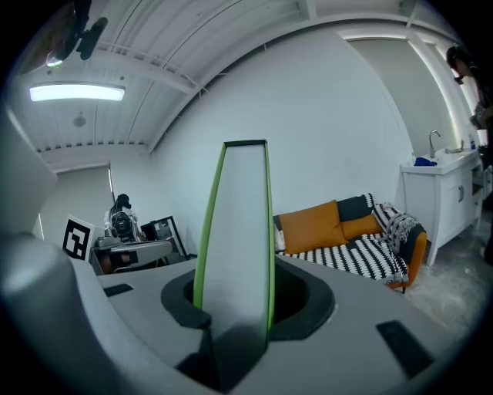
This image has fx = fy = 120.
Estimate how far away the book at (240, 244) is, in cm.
8.4
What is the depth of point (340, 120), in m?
0.79
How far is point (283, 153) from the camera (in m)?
1.11
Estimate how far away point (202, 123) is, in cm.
148.7
